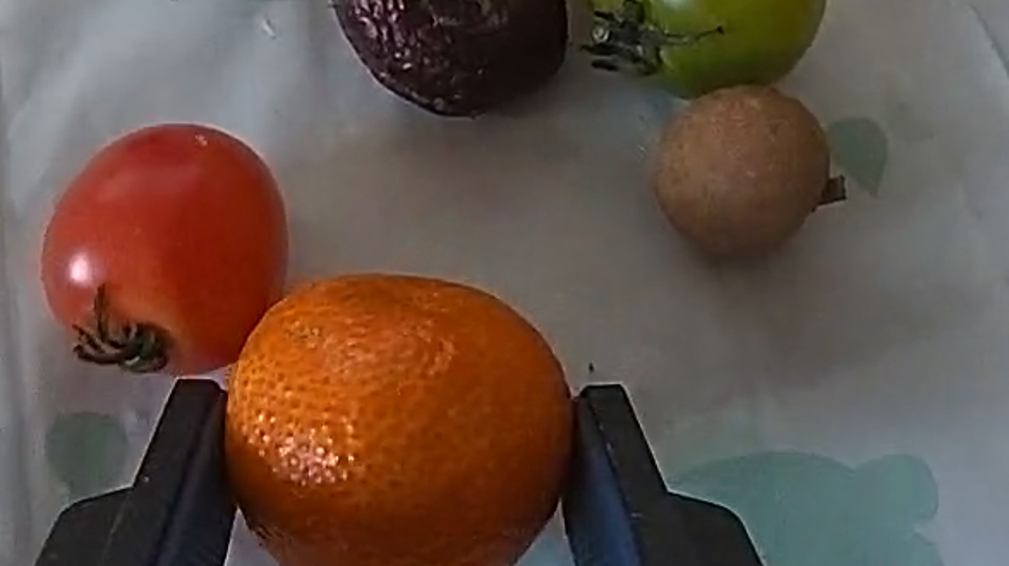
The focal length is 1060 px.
If a scanner read this picture from top to bottom, which of the mandarin near (398,438) or the red tomato near (162,246) would get scanned first? Format: JSON
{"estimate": "the red tomato"}

Scanning the photo from left to right, which object comes up first: the red tomato near (162,246) or the mandarin near (398,438)? Format: JSON
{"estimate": "the red tomato"}

